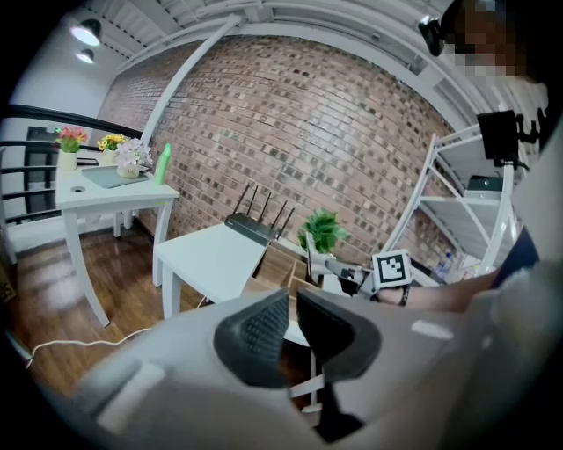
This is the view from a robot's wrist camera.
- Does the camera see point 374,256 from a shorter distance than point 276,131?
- Yes
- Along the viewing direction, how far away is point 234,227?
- 591 millimeters
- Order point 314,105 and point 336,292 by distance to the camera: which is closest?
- Point 336,292
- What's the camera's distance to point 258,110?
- 707 millimeters
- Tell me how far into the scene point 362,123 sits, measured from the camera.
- 646 millimeters
